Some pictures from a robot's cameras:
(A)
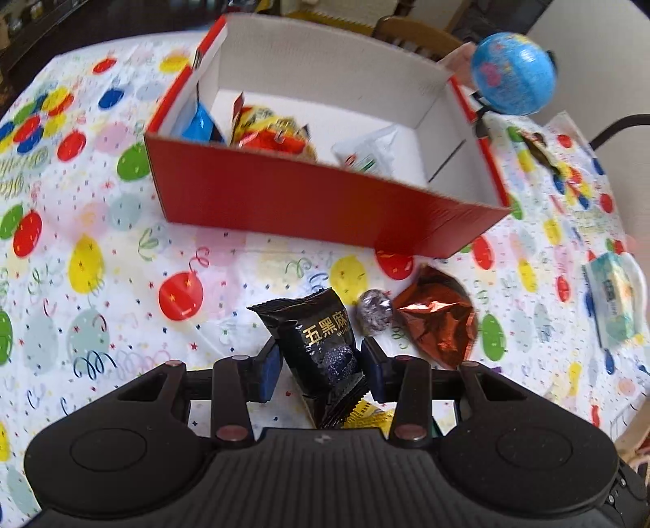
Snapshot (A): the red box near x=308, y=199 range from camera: 0.205 m
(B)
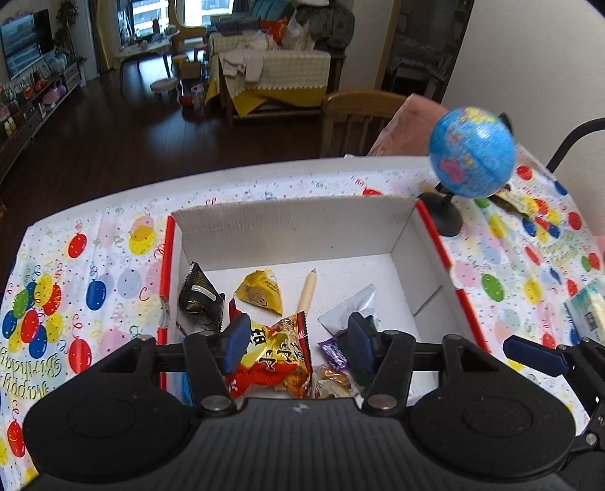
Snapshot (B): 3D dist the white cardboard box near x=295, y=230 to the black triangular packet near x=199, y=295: 0.128 m
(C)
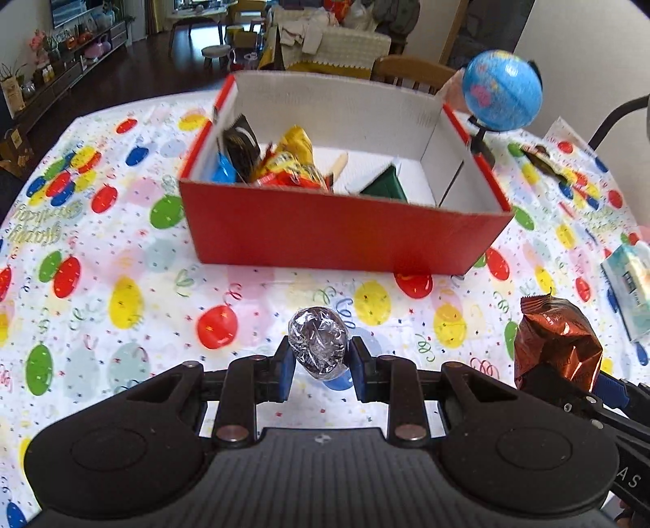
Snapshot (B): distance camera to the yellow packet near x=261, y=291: 0.306 m
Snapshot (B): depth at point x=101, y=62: 2.668 m
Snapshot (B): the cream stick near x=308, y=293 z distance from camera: 0.342 m
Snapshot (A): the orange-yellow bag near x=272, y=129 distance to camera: 0.224 m
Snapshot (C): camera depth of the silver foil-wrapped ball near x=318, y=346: 0.134 m
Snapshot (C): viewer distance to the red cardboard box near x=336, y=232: 0.238 m
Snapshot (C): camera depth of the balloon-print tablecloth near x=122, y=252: 0.270 m
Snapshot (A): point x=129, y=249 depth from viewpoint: 0.221 m
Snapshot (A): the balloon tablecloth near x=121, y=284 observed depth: 0.209 m
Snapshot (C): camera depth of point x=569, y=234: 0.390 m
